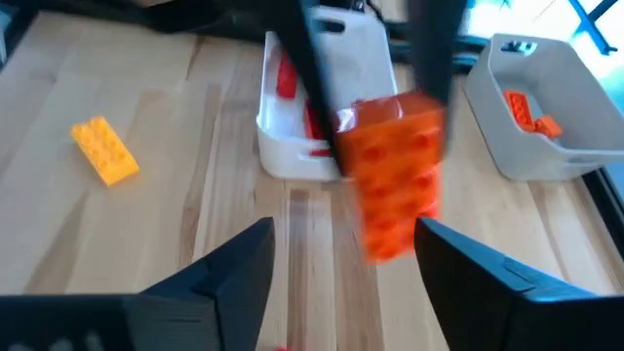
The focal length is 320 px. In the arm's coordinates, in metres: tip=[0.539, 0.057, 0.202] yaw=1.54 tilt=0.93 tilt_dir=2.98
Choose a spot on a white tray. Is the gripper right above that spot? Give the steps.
White tray: pixel (354, 49)
Where the gripper would land: (288, 316)
Offset right in the image ~ 0.067 m
Offset up in the image ~ 0.331 m
Image right, in the arm's axes = (cos(yaw), sin(yaw)) = (cos(1.54), sin(1.54)) = (0.031, 1.000)
Image up, in the arm's axes = (-sin(yaw), cos(yaw)) = (-1.000, 0.031)
Move = offset right * image right + offset up * image up = 0.067 * (0.031, 1.000) + 0.331 * (-1.000, 0.031) = (-0.329, 0.077) m
Goal = tip + move = (0.539, 0.057) + (-0.329, 0.077) = (0.210, 0.134) m
Length of the move = sqrt((-0.329)**2 + 0.077**2) = 0.338 m
Lined up (within 0.02 m)? 0.338 >= 0.02, so no
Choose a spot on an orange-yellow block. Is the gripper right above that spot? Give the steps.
Orange-yellow block: pixel (102, 147)
Where the gripper would land: (288, 316)
Offset right in the image ~ -0.186 m
Offset up in the image ~ 0.136 m
Image right, in the arm's axes = (cos(yaw), sin(yaw)) = (cos(1.54), sin(1.54)) = (0.031, 1.000)
Image up, in the arm's axes = (-sin(yaw), cos(yaw)) = (-1.000, 0.031)
Move = offset right * image right + offset up * image up = -0.186 * (0.031, 1.000) + 0.136 * (-1.000, 0.031) = (-0.142, -0.182) m
Goal = tip + move = (0.539, 0.057) + (-0.142, -0.182) = (0.397, -0.125) m
Length of the move = sqrt((-0.142)**2 + (-0.182)**2) = 0.231 m
Lined up (within 0.02 m)? 0.231 >= 0.02, so no
